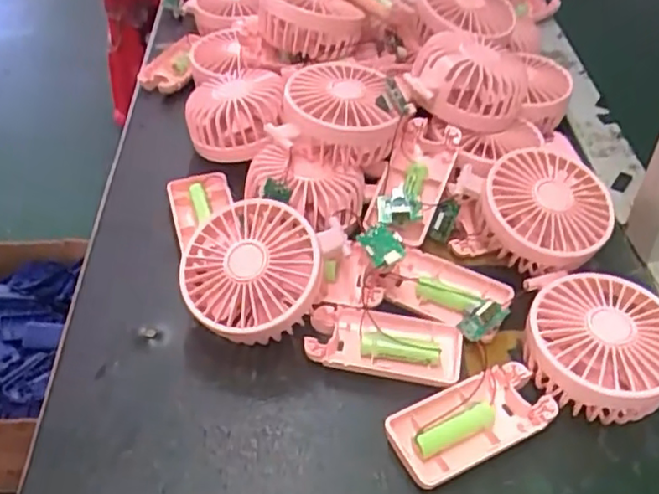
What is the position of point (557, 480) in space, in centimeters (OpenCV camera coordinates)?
(12.5, 12.8, 36.2)

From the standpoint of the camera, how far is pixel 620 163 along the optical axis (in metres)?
0.563

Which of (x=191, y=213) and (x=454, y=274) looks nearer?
(x=454, y=274)

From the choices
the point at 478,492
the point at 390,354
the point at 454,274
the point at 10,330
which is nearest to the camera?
the point at 478,492

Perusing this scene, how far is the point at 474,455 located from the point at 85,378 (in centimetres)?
23.2

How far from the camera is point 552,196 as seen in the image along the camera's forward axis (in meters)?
0.447

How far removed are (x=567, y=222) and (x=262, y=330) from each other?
217 millimetres

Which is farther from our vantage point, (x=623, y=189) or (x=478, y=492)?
(x=623, y=189)

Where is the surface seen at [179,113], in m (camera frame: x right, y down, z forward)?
(-0.129, -0.115, 0.564)

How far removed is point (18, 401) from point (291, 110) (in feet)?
2.414

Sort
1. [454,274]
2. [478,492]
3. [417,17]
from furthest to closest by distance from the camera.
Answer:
[417,17]
[454,274]
[478,492]

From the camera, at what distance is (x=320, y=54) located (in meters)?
0.570

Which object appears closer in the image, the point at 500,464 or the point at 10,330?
the point at 500,464

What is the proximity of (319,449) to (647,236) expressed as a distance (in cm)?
27.3

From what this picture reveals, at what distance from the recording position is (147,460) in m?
0.362

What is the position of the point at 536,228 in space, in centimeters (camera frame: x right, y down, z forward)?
(13.8, -1.2, 43.9)

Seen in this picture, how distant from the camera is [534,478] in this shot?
363mm

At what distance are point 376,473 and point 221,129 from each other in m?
0.287

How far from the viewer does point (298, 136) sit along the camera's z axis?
0.461 meters

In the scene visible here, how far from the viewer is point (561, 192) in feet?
1.464

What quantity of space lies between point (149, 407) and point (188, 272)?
0.084 metres

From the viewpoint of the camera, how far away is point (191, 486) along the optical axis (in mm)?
355

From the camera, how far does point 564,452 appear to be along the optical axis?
1.228ft
